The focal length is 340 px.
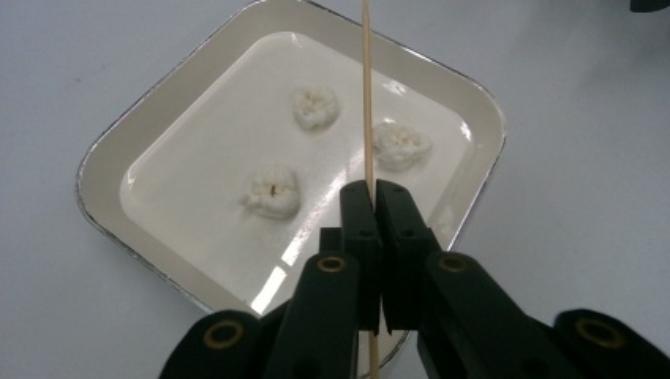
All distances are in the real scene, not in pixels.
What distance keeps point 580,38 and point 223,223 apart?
9.15 inches

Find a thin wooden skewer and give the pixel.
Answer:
(367, 95)

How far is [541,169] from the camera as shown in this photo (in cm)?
17.0

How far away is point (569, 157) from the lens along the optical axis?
174 millimetres

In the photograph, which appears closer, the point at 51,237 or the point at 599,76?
the point at 51,237

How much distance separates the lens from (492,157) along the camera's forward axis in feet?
0.505

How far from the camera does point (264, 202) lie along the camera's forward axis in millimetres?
145

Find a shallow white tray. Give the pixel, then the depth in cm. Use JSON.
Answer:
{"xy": [103, 169], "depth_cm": 14.8}

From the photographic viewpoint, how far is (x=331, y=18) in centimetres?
18.2

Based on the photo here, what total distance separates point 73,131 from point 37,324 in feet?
0.296

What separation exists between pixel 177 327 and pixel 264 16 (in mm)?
161

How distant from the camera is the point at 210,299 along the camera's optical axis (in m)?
0.131

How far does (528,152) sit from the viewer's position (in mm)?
174

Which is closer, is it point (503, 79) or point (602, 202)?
point (602, 202)

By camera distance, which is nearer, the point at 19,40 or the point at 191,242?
the point at 191,242

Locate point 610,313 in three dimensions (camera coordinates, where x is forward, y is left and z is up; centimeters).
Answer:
(14.4, -11.6, -5.2)

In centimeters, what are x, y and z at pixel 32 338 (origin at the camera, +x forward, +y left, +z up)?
(13.3, 11.8, -5.8)

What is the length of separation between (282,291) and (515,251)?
0.343ft

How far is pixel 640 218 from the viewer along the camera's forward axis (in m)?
0.161
